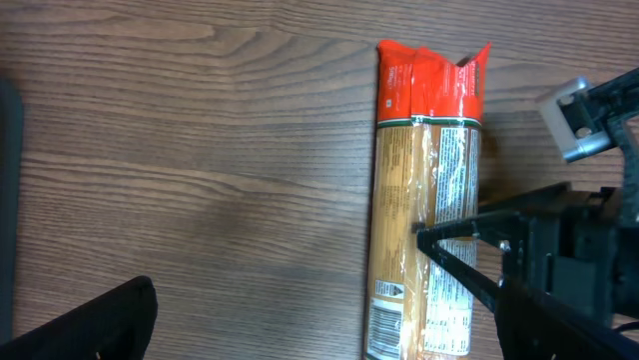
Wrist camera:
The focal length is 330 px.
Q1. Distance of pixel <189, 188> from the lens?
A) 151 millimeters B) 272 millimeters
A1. B

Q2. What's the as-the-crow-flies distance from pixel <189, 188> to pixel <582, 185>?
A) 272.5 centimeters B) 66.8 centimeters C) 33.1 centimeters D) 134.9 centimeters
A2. C

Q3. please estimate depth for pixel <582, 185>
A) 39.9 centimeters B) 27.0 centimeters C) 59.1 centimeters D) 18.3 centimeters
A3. B

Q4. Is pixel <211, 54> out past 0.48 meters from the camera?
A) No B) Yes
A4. A

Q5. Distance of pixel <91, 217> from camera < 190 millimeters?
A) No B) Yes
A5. A

